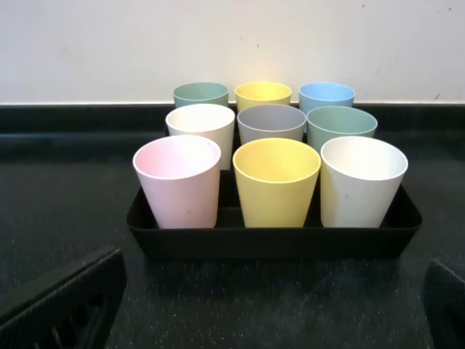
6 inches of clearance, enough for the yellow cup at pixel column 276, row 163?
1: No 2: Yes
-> 2
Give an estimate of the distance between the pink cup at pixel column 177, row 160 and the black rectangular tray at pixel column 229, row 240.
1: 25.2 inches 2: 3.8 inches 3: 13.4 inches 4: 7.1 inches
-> 2
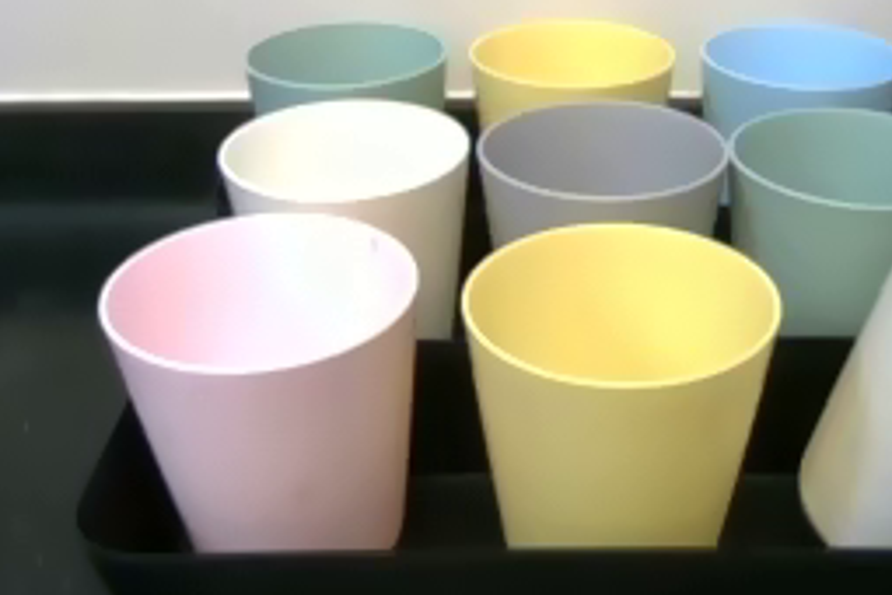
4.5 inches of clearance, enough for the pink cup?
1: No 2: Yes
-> 2
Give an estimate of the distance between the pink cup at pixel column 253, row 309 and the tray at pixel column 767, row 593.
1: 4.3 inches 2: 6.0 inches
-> 2
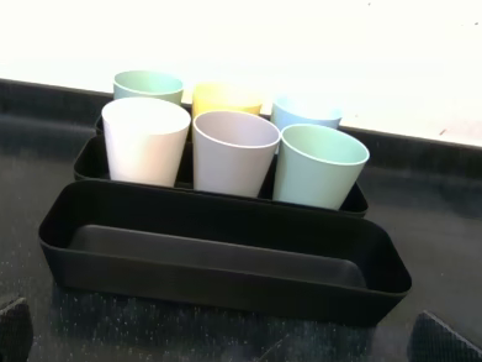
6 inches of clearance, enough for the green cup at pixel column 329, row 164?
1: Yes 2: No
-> 1
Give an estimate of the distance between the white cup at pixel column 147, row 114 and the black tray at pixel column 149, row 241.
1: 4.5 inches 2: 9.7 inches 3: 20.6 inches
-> 1
